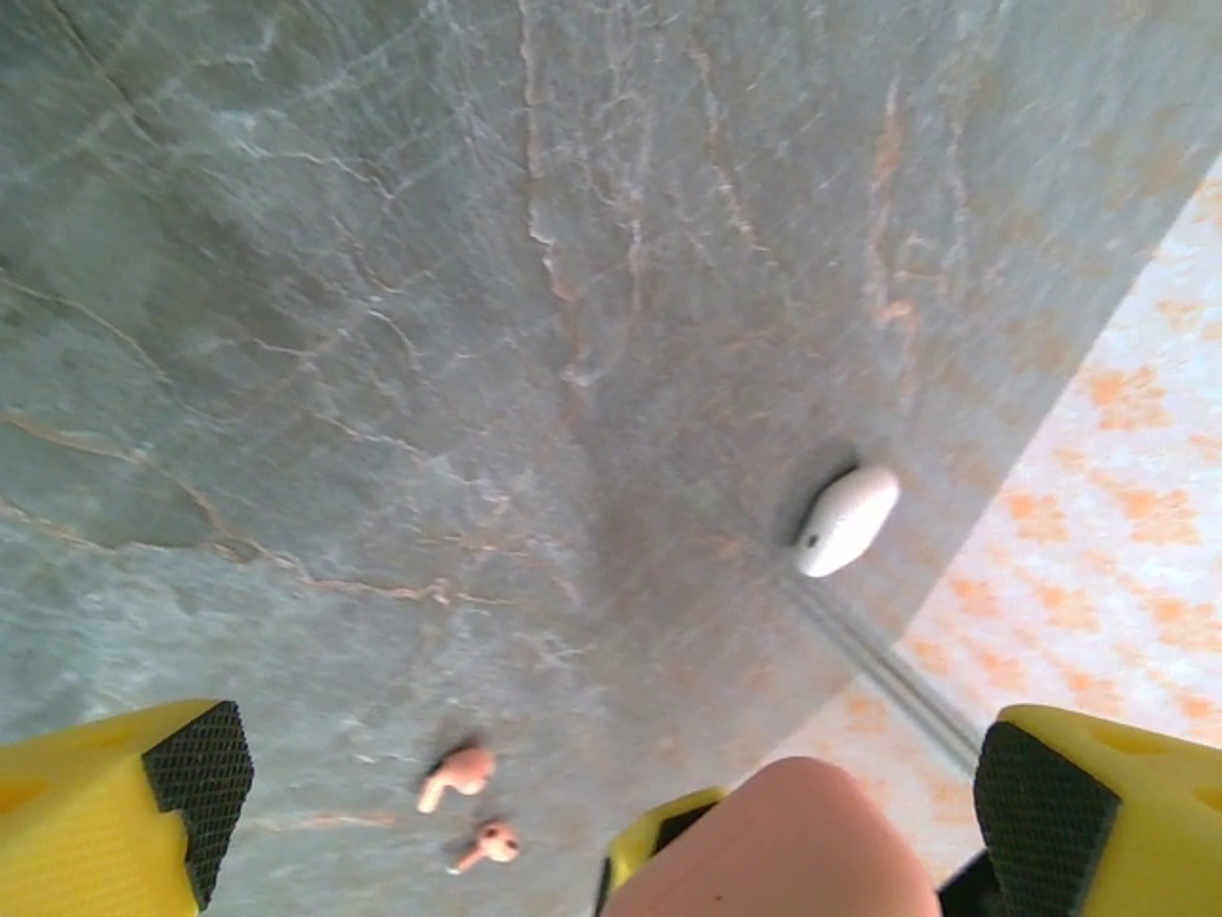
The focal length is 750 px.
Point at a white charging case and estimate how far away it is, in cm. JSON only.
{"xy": [844, 520], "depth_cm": 33.1}
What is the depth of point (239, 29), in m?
0.09
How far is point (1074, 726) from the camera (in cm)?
7.9
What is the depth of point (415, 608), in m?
0.20
